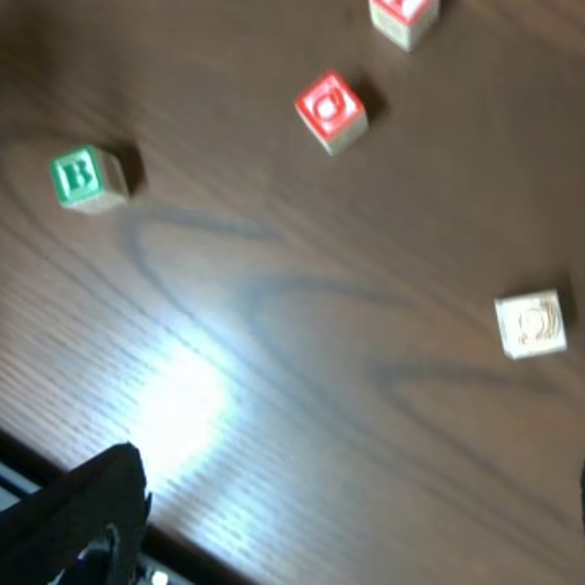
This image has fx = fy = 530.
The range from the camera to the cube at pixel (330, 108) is 29.8 centimetres.
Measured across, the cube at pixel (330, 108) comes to 3.2 centimetres.
